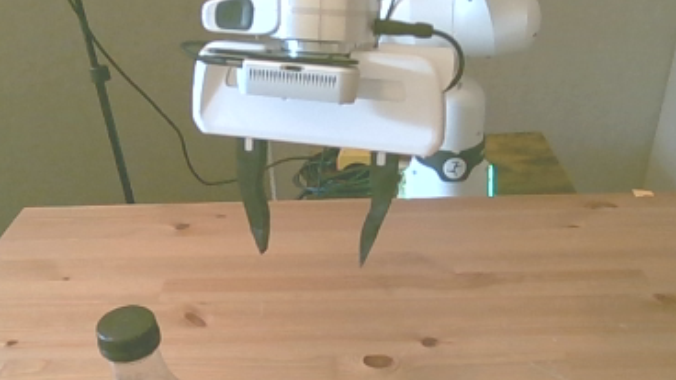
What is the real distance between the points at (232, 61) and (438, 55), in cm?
15.5
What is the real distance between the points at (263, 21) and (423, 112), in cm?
13.2
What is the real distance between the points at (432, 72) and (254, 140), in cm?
15.1
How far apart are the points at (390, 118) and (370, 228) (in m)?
0.090
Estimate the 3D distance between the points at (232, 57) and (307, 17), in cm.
7.6
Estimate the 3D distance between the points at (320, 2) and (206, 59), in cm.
10.5
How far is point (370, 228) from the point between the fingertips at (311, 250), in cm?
5.9
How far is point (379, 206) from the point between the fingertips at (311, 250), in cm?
7.5
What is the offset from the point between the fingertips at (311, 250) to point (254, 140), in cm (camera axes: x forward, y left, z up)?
-3.2, 4.4, 8.7
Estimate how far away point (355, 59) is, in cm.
52.3
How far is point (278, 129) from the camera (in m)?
0.554
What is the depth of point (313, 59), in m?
0.518
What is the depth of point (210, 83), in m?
0.554
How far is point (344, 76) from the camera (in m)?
0.532
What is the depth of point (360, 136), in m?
0.541
